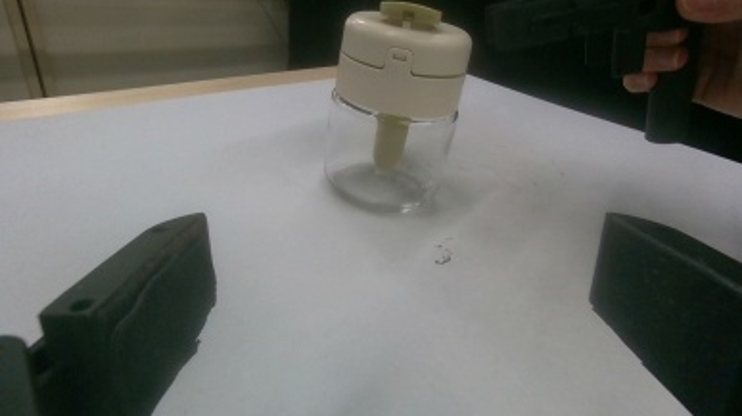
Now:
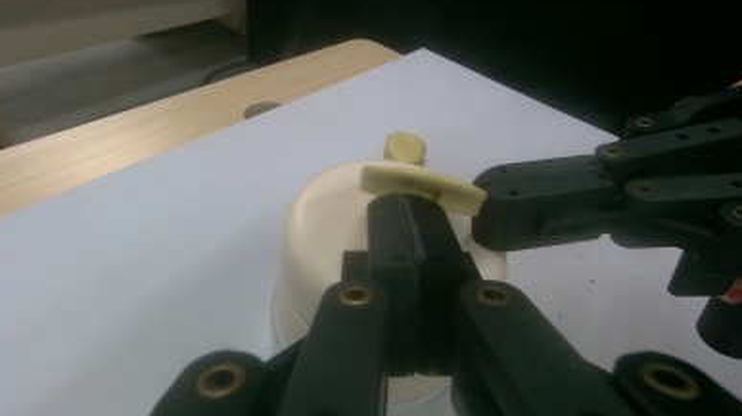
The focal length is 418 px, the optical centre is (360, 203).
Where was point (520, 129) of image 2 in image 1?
[513, 106]
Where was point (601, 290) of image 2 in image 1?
[569, 178]
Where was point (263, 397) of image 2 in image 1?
on the gripper
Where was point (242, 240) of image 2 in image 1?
[300, 130]
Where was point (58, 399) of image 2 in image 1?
[185, 173]
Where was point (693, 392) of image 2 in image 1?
on the gripper
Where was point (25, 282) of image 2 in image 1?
[158, 130]
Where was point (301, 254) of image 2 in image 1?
[358, 22]
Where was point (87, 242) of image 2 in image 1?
[195, 120]
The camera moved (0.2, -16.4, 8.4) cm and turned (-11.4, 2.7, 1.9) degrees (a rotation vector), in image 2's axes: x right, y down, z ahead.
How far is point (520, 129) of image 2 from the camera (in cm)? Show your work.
Same point in image 1: (513, 106)
Lens distortion: small
Without the rotation = (513, 106) rotated by (11.4, -2.7, -1.9) degrees = (496, 10)
Disparity in y = 10 - 129 = -119 px
Pixels from centre = 10 - 203 = -193 px
Depth = (focal length * move down - pixels from centre * move ahead) / disparity = (418 * (-16.4) - (-193) * 8.4) / (-119) = (-6855.2 - (-1621.2)) / (-119) = -5234 / (-119) = 44.0 cm
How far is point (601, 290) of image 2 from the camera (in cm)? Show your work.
Same point in image 1: (569, 178)
Lens distortion: small
Without the rotation = (569, 178) rotated by (11.4, -2.7, -1.9) degrees = (549, 87)
Disparity in y = 87 - 290 = -203 px
Pixels from centre = 87 - 203 = -116 px
Depth = (focal length * move down - pixels from centre * move ahead) / disparity = (418 * (-16.4) - (-116) * 8.4) / (-203) = (-6855.2 - (-974.4)) / (-203) = -5880.8 / (-203) = 29.0 cm
